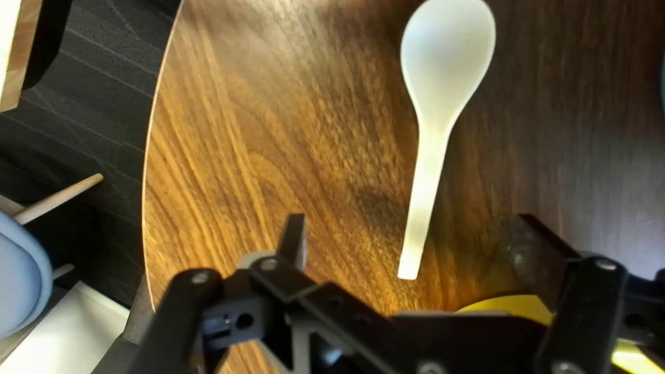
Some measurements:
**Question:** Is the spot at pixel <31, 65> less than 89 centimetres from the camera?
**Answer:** yep

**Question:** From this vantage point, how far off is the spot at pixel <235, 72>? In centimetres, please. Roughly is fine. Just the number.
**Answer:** 18

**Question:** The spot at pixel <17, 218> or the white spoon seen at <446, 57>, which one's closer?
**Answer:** white spoon seen at <446, 57>

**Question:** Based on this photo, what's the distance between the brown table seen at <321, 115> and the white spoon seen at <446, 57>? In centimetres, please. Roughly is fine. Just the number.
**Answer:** 6

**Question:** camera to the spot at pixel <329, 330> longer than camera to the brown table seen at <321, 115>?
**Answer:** nope

